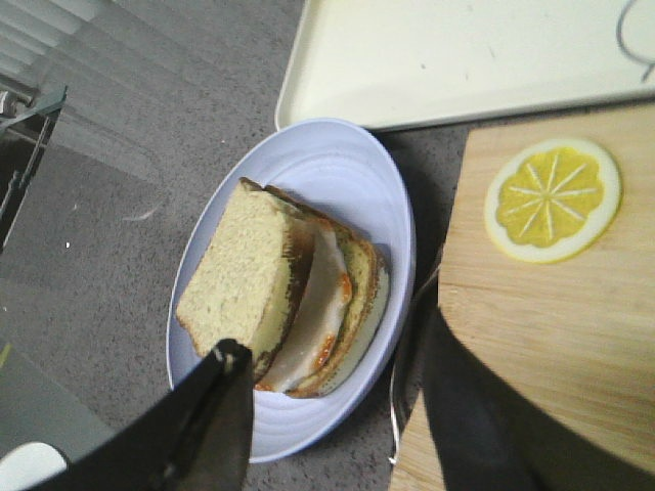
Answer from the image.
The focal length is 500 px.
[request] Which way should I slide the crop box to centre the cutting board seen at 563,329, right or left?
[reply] right
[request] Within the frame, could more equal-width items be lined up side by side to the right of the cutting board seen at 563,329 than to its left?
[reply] no
